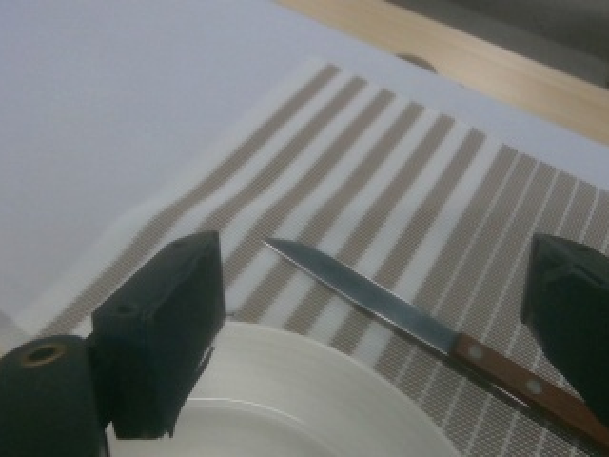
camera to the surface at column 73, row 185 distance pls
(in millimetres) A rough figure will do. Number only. 247
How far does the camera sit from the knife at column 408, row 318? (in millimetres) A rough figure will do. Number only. 201
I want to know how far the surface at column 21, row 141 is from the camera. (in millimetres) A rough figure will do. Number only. 265
